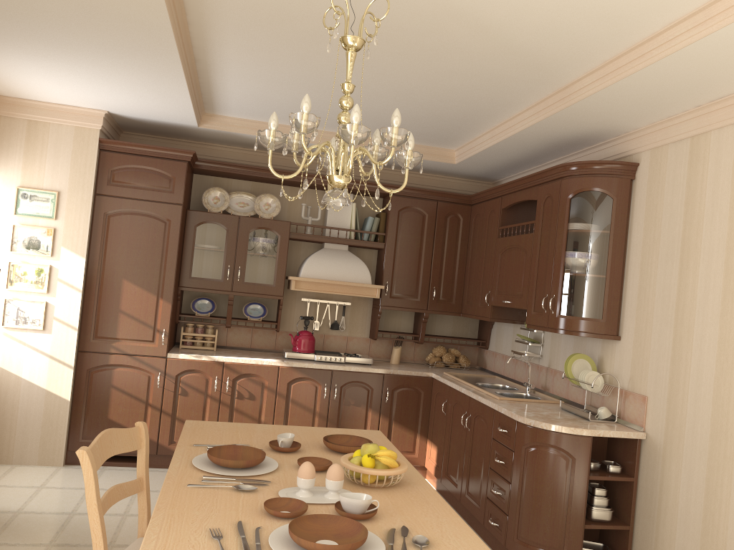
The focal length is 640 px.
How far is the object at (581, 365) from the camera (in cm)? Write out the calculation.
Edges: (566, 376), (590, 357)
Actual span: about 18.2 cm
Span in pixels = sqrt((590 - 566)^2 + (376 - 357)^2) = 31 px
Distance = focal length * actual span / span in pixels = 640 * 18.2 / 31 = 375.7 cm
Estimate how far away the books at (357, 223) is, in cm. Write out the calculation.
Edges: (357, 207), (357, 239)
Actual span: about 27.6 cm
Span in pixels = 239 - 207 = 32 px
Distance = focal length * actual span / span in pixels = 640 * 27.6 / 32 = 552.0 cm
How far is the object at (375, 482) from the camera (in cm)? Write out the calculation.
Edges: (355, 482), (389, 482)
Actual span: about 12.0 cm
Span in pixels = 389 - 355 = 34 px
Distance = focal length * actual span / span in pixels = 640 * 12.0 / 34 = 225.9 cm
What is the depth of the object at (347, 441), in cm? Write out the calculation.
Edges: (323, 438), (371, 442)
Actual span: about 19.4 cm
Span in pixels = sqrt((371 - 323)^2 + (442 - 438)^2) = 48 px
Distance = focal length * actual span / span in pixels = 640 * 19.4 / 48 = 258.7 cm
